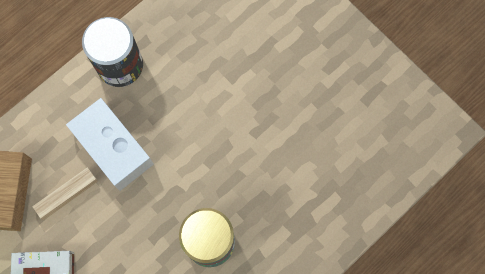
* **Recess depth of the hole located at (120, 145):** 0.6 cm
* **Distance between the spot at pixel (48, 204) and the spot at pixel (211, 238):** 27.2 cm
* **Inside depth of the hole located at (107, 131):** 0.4 cm
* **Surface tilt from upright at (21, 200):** 0°
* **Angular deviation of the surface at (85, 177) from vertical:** 90°
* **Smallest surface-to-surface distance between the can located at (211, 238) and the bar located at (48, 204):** 15.9 cm
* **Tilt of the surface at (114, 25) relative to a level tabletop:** 0°
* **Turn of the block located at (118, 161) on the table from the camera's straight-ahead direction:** 39°
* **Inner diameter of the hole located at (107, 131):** 1.7 cm
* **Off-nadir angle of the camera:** 14°
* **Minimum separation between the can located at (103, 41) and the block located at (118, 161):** 3.3 cm
